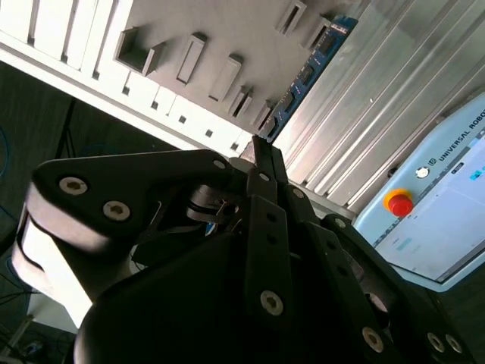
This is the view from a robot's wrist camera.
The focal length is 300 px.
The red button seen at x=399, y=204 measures 3 cm across.
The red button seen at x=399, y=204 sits 39 cm from the camera.
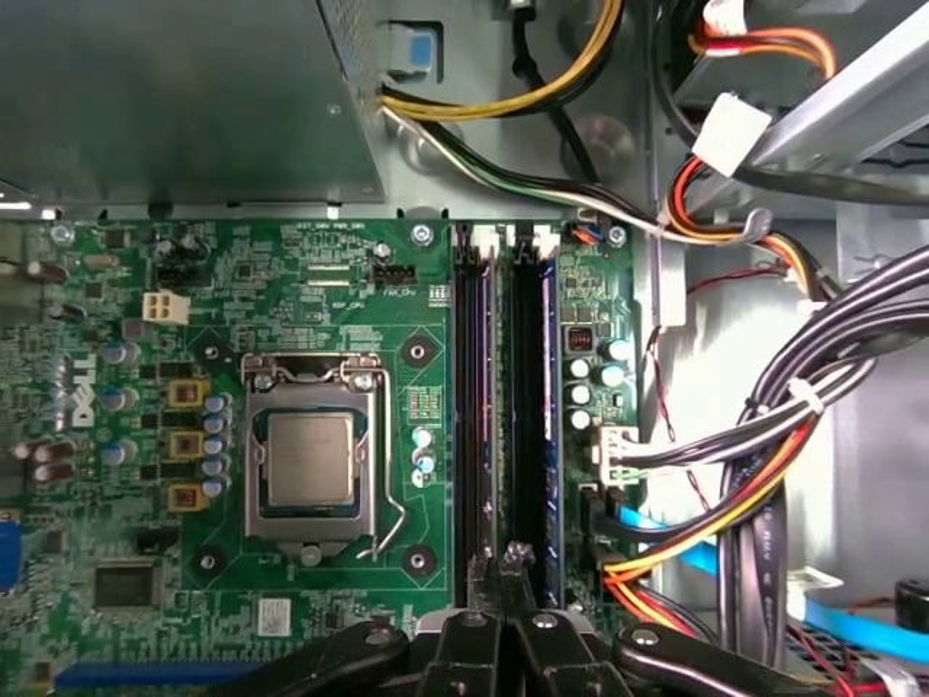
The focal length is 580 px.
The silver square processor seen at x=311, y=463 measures 3 cm across.
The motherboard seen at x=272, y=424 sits 20 cm from the camera.
